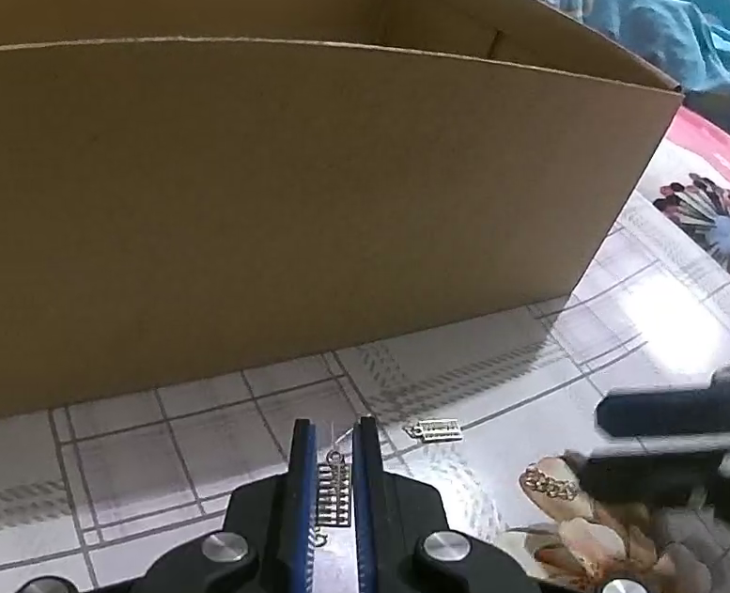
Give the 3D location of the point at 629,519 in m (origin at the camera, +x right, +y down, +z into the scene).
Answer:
(0.095, 0.079, 0.180)

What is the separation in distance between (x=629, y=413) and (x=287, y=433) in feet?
0.384

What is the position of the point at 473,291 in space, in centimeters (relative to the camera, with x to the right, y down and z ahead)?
(4.2, -0.2, 22.1)

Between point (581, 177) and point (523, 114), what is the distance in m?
0.053

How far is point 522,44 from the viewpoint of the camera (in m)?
0.259

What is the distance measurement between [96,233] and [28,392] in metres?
0.060

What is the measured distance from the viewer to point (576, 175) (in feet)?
0.641

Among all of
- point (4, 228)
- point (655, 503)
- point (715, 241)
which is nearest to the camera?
point (4, 228)

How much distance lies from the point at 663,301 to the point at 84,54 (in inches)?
11.03

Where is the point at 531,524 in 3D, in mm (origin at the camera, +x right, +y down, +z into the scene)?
(54, 73, 171)

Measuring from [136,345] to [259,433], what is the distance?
0.046 meters

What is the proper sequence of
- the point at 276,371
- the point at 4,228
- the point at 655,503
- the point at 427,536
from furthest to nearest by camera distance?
the point at 276,371 → the point at 655,503 → the point at 4,228 → the point at 427,536

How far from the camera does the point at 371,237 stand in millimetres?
166

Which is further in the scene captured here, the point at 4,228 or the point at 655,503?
the point at 655,503

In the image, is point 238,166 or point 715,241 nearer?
point 238,166

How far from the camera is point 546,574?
157 millimetres

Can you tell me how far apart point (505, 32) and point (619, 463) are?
0.215 m

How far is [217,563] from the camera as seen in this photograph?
0.074m

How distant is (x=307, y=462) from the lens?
103 mm

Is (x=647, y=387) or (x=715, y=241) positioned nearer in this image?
(x=647, y=387)

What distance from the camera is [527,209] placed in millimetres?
196

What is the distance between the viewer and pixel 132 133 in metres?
0.106

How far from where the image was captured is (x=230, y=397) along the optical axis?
0.581 feet
